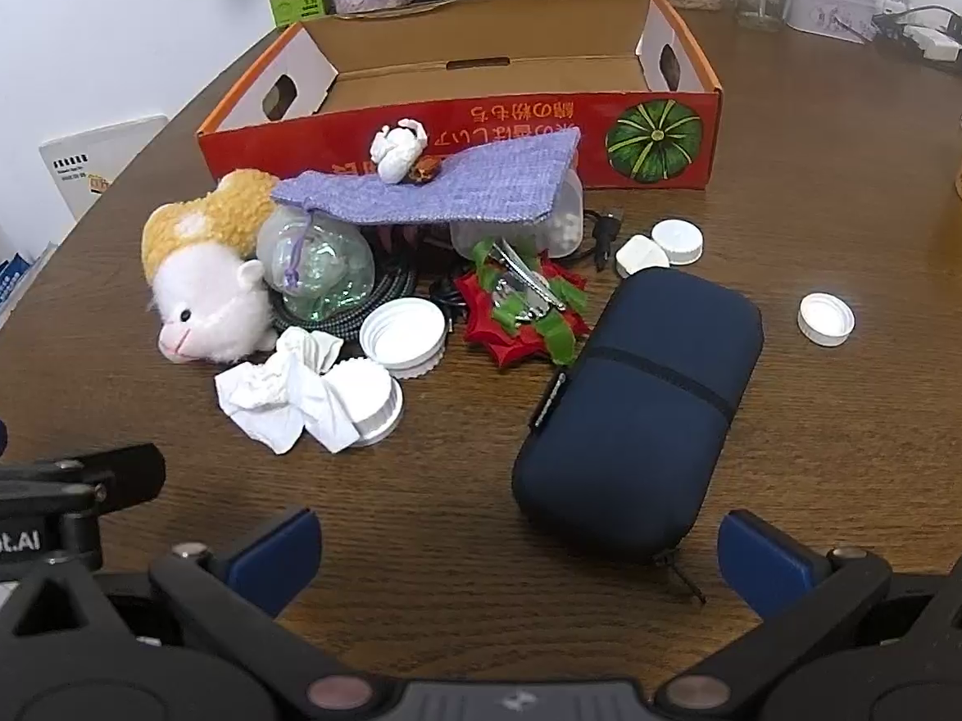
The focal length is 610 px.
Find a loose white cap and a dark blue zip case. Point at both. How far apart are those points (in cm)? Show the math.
Loose white cap: at (826, 319), depth ~ 28.2 cm
Dark blue zip case: at (640, 401), depth ~ 23.5 cm
Gap across the image ~ 11.5 cm
Depth gap = 28.2 - 23.5 = 4.7 cm
Straight-line distance = sqrt(gap across the image**2 + depth gap**2) = sqrt(11.5**2 + 4.7**2) = 12.4 cm
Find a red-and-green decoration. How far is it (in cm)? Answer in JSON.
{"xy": [521, 307], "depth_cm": 26.4}
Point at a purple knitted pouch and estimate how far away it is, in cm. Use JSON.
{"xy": [439, 184], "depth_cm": 27.8}
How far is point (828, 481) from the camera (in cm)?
23.7
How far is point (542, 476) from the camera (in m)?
0.220
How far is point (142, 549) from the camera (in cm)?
23.5
